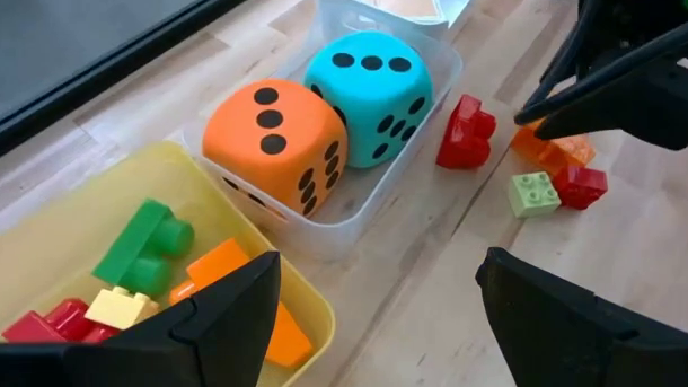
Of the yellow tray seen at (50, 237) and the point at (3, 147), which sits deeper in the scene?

point at (3, 147)

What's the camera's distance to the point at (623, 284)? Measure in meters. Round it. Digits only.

0.28

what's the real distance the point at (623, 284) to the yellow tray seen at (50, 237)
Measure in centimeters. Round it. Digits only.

43

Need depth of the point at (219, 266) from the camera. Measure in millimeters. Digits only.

244

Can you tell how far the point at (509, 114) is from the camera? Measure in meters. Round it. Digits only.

0.37

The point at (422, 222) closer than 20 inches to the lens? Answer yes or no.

Yes.

